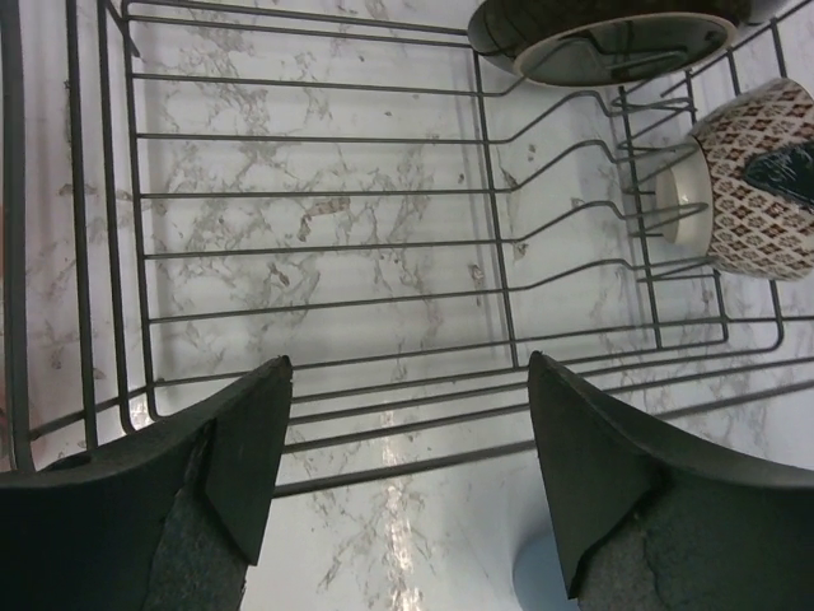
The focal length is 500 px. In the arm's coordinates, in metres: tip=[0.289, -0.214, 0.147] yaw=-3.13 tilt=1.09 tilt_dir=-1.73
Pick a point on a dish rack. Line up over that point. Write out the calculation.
Dish rack: pixel (374, 381)
Going straight down, the gripper lands at: (332, 384)
Gap right in the image ≈ 0.024 m
Gap up in the image ≈ 0.002 m
Image right, in the arm's axes = (cos(yaw), sin(yaw)) = (cos(-3.13), sin(-3.13)) = (-1.000, -0.012)
Image up, in the arm's axes = (-sin(yaw), cos(yaw)) = (0.012, -1.000)
Move = gap right × image right + gap up × image up = 0.024 × (-1.000, -0.012) + 0.002 × (0.012, -1.000) = (-0.024, -0.002) m
Target = tip + move = (0.289, -0.214) + (-0.024, -0.002) = (0.265, -0.216) m
Distance to move = √((-0.024)² + (-0.002)²) = 0.024 m
Lined up to begin with (within 0.02 m)? 0.024 ≥ 0.02, so no
